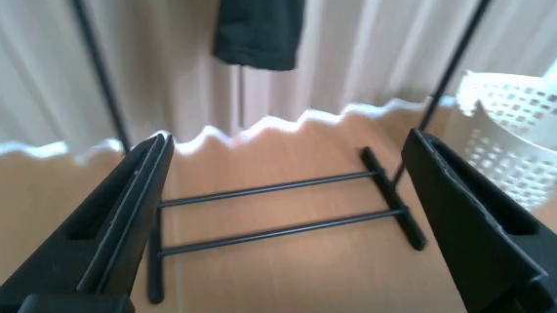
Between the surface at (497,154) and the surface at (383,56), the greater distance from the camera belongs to the surface at (383,56).
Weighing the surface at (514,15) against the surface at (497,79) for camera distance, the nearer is the surface at (497,79).
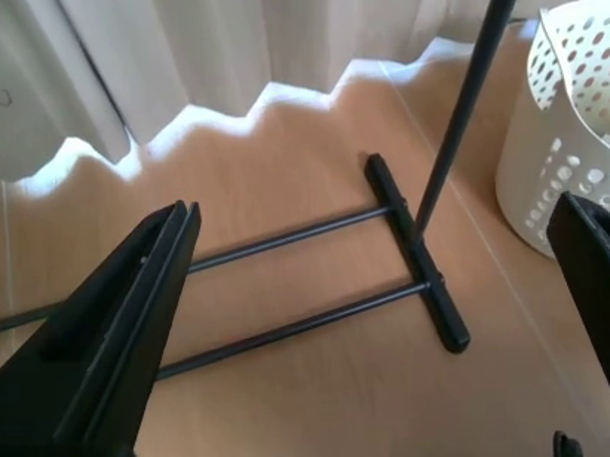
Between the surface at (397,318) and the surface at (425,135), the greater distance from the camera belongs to the surface at (425,135).
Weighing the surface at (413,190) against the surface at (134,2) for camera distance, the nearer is the surface at (134,2).
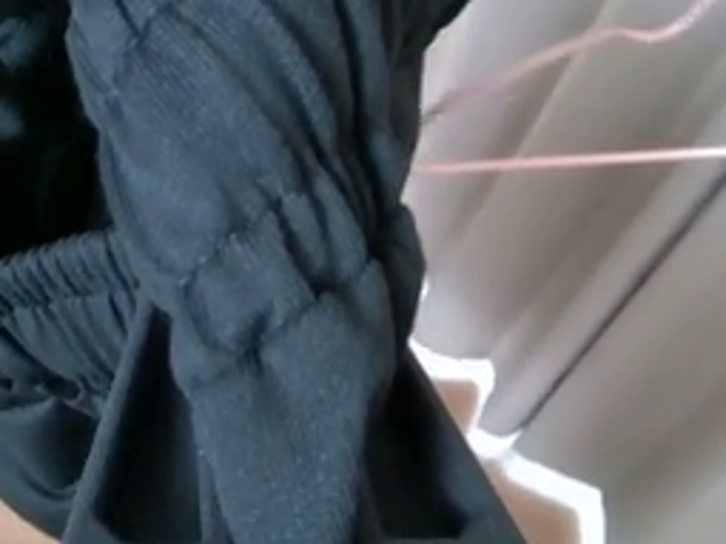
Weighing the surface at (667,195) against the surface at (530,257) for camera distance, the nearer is the surface at (667,195).
